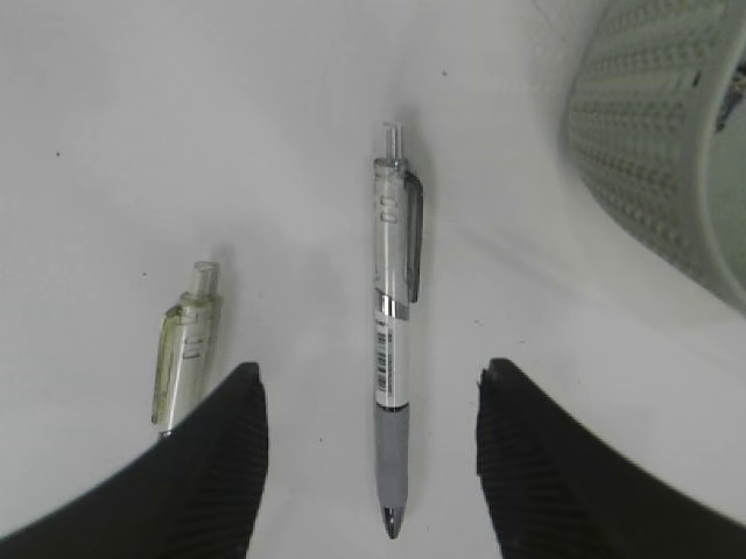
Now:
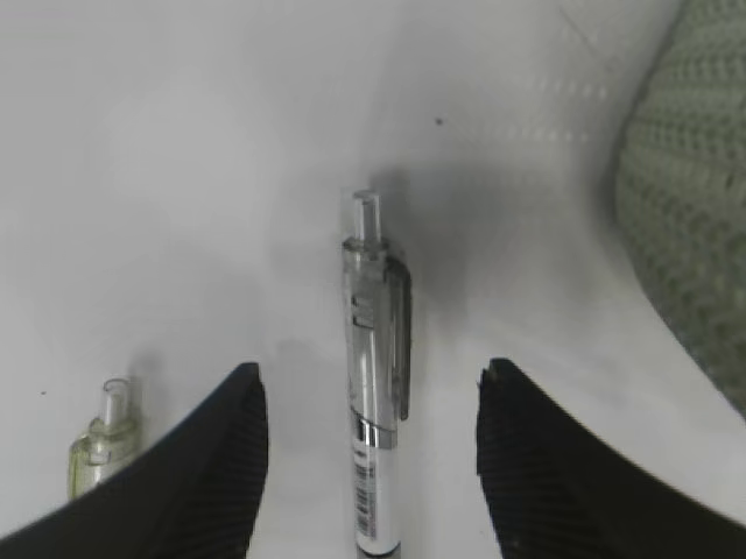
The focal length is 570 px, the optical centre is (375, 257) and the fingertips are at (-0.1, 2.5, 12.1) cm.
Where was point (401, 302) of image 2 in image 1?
[415, 206]
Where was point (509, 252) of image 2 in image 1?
[495, 171]
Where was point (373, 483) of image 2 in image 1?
[391, 347]
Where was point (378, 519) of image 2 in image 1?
[393, 378]
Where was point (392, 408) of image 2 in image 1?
[406, 288]
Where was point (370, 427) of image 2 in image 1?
[389, 300]
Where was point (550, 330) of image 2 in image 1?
[524, 232]
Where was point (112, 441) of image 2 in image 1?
[198, 306]
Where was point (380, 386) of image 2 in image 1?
[398, 269]
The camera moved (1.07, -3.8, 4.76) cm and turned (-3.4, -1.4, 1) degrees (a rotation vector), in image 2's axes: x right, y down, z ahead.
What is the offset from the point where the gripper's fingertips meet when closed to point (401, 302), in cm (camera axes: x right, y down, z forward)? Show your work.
Match in image 1: (415, 206)
Lens distortion: small
With the camera's turn undone = (415, 206) rotated by (3.4, 1.4, -1) degrees = (428, 171)
Shift in y = 171 − 302 = -131 px
Pixels from centre = 171 − 257 = -86 px
Depth = (focal length × move down − pixels from centre × move ahead) / shift = (570 × (-3.8) − (-86) × 4.76) / (-131) = (-2166 − (-409.36)) / (-131) = -1756.64 / (-131) = 13.4 cm
Right of the camera = (x − centre x) × depth / focal length = (401 − 375) × 13.4 / 570 = 0.6 cm
Down from the camera = (y − centre y) × depth / focal length = (302 − 257) × 13.4 / 570 = 1.1 cm
From the fingertips = (right, down, depth) − fingertips = (0.6, 1.1, 13.4) − (-0.1, 2.5, 12.1) = (0.7, -1.4, 1.3) cm
Between the fingers? no
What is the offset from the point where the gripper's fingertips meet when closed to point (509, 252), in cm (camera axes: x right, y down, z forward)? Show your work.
Match in image 1: (495, 171)
Lens distortion: small
With the camera's turn undone = (495, 171) rotated by (3.4, 1.4, -1) degrees = (509, 133)
Shift in y = 133 − 252 = -119 px
Pixels from centre = 133 − 257 = -124 px
Depth = (focal length × move down − pixels from centre × move ahead) / shift = (570 × (-3.8) − (-124) × 4.76) / (-119) = (-2166 − (-590.24)) / (-119) = -1575.76 / (-119) = 13.2 cm
Right of the camera = (x − centre x) × depth / focal length = (509 − 375) × 13.2 / 570 = 3.1 cm
Down from the camera = (y − centre y) × depth / focal length = (252 − 257) × 13.2 / 570 = -0.1 cm
From the fingertips = (right, down, depth) − fingertips = (3.1, -0.1, 13.2) − (-0.1, 2.5, 12.1) = (3.2, -2.6, 1.1) cm
Between the fingers? no
